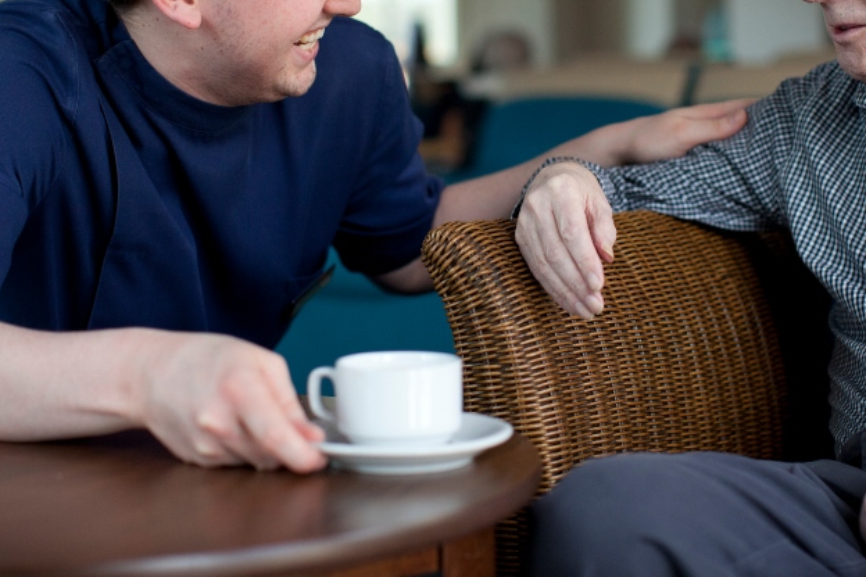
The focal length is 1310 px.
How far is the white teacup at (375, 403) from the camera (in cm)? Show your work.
Opposite edges: (307, 395), (462, 395)
Real span ≈ 10.0 cm
Span in the image = 462 - 307 = 155 px
Distance = focal length × real span / span in the image = 1310 × 10.0 / 155 = 84.5 cm
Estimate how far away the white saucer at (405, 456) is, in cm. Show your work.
Opposite edges: (319, 446), (514, 432)
Real span ≈ 12.5 cm
Span in the image = √((514 - 319)² + (446 - 432)²) = 196 px
Distance = focal length × real span / span in the image = 1310 × 12.5 / 196 = 83.5 cm
